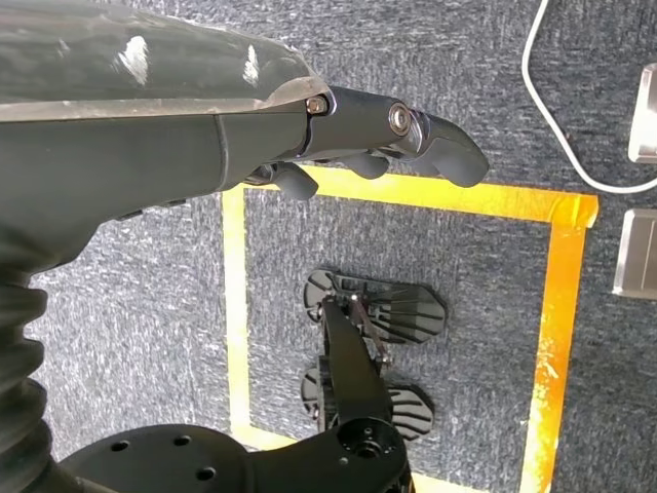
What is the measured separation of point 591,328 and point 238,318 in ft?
1.84

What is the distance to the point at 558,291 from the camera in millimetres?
578

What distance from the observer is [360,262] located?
678mm

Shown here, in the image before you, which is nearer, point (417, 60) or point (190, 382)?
point (417, 60)

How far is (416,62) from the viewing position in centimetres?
59.0

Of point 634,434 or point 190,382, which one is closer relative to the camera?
point 634,434

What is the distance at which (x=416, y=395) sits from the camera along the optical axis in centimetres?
68.4

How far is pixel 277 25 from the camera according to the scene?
0.66 metres

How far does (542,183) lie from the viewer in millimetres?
562

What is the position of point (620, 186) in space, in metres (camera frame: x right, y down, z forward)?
(0.367, -0.076, 0.527)

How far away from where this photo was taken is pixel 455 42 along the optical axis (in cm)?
56.7

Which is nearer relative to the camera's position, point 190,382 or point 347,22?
point 347,22

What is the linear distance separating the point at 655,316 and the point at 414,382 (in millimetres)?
349

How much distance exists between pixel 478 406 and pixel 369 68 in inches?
20.69

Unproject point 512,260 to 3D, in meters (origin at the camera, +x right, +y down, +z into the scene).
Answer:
(0.254, 0.019, 0.592)

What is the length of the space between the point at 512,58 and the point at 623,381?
18.11 inches

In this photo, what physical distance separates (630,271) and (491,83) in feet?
0.99

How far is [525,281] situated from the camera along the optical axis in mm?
592

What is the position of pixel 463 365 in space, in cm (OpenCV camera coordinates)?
(20.5, 18.0, 65.4)

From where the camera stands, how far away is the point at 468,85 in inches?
22.51

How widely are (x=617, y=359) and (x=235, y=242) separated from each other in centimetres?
60.1
